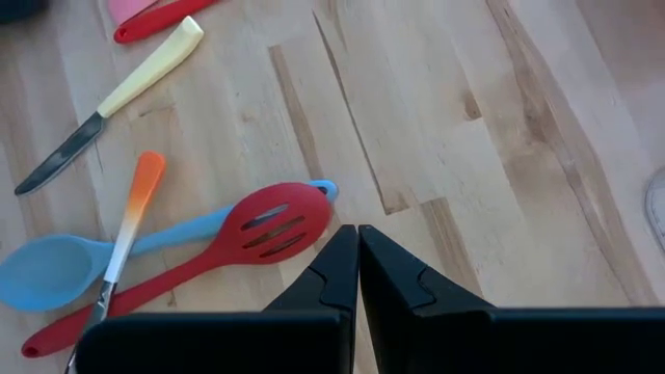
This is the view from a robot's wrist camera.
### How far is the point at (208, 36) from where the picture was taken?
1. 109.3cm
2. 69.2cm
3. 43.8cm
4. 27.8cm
4

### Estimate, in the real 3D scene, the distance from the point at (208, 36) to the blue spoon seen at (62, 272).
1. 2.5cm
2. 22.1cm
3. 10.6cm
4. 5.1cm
2

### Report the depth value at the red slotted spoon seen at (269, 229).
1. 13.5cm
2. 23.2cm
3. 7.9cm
2

